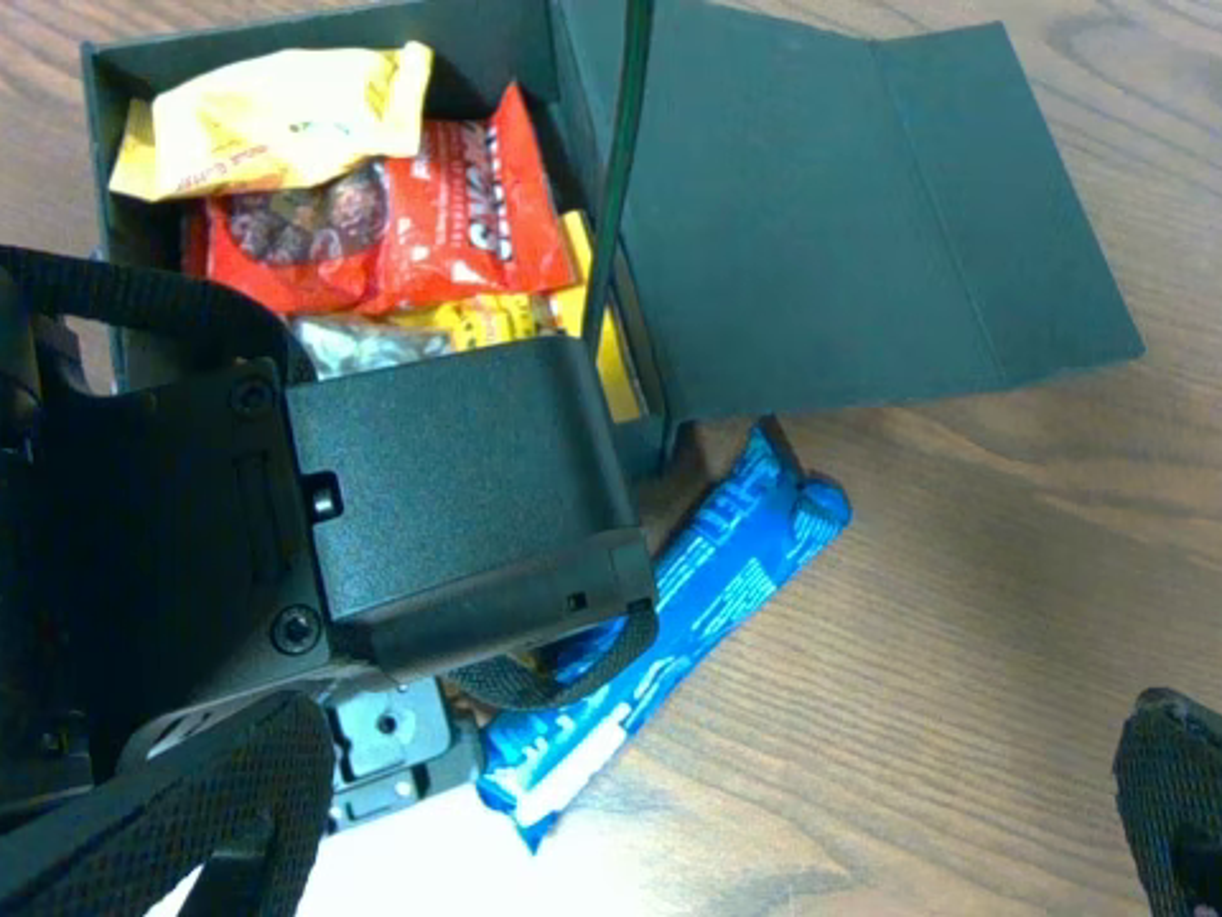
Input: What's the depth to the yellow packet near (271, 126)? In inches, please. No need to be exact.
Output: 12 in.
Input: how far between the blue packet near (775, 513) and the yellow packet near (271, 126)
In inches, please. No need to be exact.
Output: 10 in.
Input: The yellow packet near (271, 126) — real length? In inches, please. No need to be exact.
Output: 4 in.
